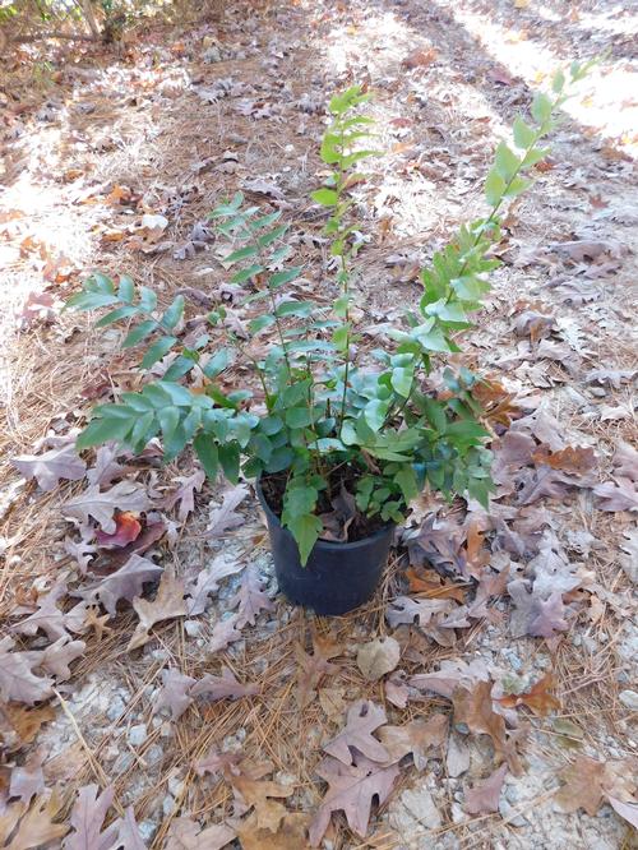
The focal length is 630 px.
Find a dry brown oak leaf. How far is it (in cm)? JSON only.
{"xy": [351, 793], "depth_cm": 73.4}
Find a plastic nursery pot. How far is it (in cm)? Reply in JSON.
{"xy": [327, 567], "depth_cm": 80.2}
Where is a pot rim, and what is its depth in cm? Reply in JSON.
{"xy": [319, 540], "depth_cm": 78.2}
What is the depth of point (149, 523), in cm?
98.3
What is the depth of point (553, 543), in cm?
95.7
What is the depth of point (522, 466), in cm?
106.1
